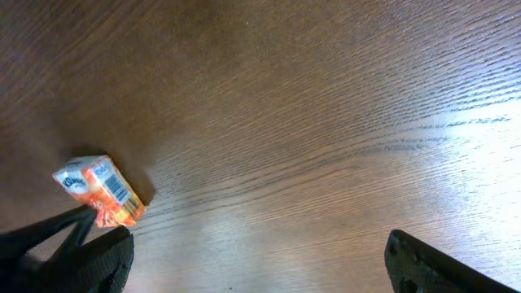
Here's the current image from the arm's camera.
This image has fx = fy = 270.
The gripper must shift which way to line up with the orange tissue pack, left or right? Left.
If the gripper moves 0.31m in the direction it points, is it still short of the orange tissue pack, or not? No.
